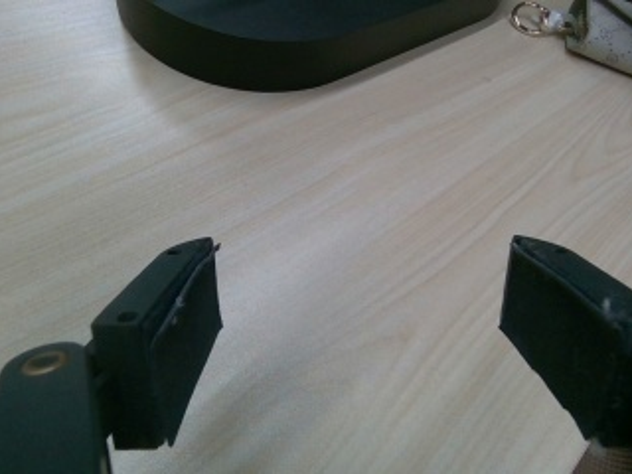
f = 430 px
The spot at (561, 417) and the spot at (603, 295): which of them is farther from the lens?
The spot at (561, 417).

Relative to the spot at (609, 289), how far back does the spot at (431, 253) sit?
110 mm.

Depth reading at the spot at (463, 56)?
273 mm.

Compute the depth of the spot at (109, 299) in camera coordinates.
149 mm.

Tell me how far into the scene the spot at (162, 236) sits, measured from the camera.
166 mm.

